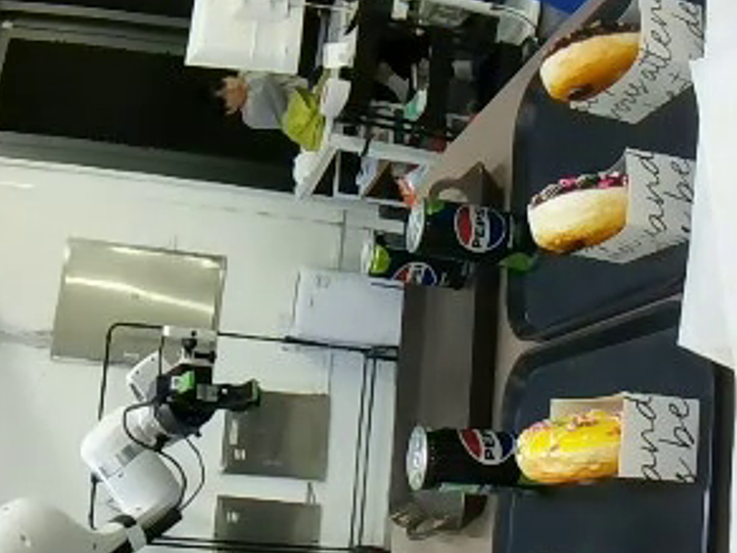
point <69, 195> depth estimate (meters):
3.95
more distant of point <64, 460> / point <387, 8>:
point <64, 460>
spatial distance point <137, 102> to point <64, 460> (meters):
1.64
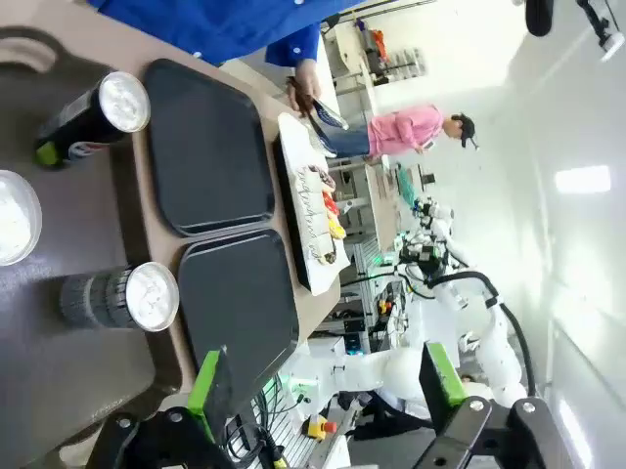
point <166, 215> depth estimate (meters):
0.43
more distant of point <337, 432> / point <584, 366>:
point <584, 366>
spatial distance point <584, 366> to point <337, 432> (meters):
2.71
